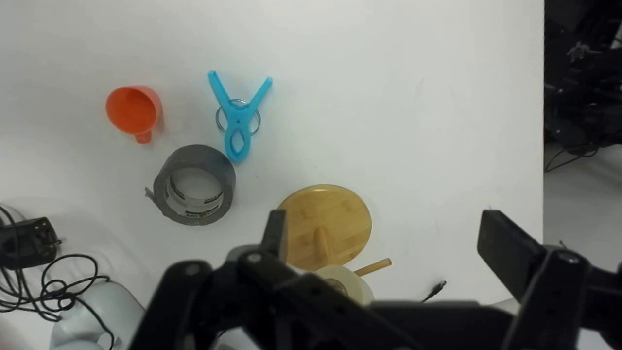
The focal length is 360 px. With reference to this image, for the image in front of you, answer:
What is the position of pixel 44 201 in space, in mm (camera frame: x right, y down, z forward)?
(-384, 37, 512)

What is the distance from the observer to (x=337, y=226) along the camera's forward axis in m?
0.567

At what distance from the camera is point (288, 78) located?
0.462m

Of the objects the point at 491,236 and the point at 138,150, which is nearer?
the point at 491,236

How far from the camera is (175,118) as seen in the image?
0.474 m

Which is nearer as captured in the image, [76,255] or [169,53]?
[169,53]

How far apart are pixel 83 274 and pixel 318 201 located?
0.398m

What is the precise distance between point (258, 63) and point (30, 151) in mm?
329

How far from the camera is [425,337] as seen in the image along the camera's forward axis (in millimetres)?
84

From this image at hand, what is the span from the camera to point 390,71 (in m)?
0.472

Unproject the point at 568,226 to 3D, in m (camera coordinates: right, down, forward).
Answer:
(0.641, 0.126, 0.893)

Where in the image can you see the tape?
[357, 285]

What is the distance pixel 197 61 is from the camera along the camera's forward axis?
0.442m

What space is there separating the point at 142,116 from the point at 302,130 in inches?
8.16

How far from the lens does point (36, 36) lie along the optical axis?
41.7 centimetres

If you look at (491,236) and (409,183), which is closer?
(491,236)

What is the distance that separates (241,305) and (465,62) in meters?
0.471

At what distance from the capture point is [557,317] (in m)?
0.082
